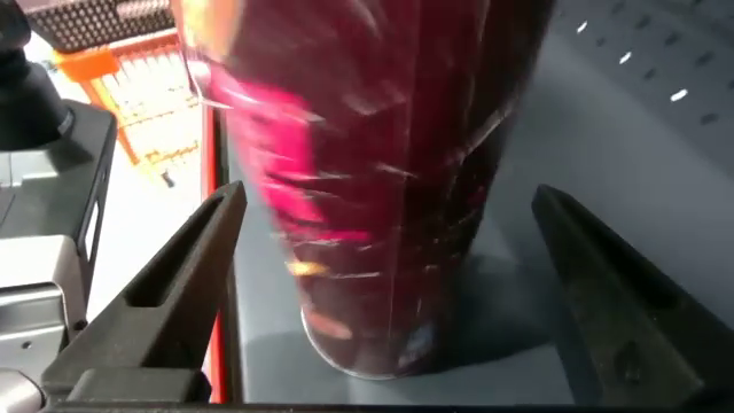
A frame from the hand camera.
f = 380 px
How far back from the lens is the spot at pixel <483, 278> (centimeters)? 19.7 centimeters.
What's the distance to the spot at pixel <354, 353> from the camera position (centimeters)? 14.1 centimeters.
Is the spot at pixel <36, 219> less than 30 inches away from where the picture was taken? Yes.
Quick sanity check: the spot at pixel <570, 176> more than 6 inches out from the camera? Yes.
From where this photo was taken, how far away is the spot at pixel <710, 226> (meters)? 0.210 meters.
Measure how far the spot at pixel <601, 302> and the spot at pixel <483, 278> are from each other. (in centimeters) 11.0 centimeters.
